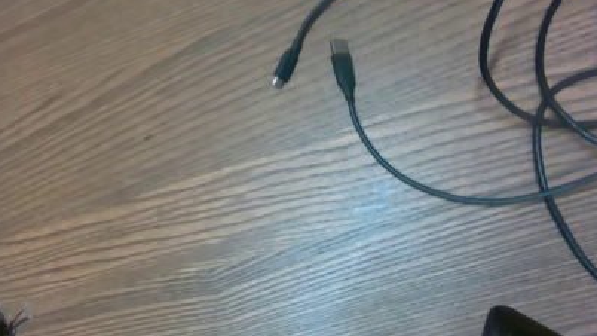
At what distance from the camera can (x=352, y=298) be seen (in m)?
0.34

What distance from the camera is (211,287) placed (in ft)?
1.19

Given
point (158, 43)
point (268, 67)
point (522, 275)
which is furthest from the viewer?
point (158, 43)

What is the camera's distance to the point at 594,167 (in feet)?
1.07

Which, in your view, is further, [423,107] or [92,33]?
[92,33]

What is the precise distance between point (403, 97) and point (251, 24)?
0.14m

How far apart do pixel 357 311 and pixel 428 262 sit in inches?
2.29

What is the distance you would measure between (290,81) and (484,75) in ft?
0.46

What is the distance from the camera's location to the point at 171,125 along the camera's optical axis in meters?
0.40

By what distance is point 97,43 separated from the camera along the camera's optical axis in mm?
431

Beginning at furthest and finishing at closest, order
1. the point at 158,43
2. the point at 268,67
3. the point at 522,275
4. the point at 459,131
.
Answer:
the point at 158,43, the point at 268,67, the point at 459,131, the point at 522,275

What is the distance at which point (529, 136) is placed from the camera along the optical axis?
33.9 centimetres

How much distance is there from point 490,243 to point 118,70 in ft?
1.09

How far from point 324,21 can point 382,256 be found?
18.7cm

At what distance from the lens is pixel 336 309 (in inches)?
13.39

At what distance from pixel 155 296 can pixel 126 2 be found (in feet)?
0.88

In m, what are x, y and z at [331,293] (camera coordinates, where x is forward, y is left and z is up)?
(0.343, -0.022, -0.087)

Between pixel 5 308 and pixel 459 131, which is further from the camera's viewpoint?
pixel 5 308

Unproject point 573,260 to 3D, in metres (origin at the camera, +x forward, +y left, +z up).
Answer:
(0.318, -0.170, -0.057)

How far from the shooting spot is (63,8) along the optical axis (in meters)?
0.45

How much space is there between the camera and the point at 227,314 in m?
0.35

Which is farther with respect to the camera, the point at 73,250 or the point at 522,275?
the point at 73,250

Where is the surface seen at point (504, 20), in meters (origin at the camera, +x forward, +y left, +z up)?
(0.359, -0.147, 0.107)
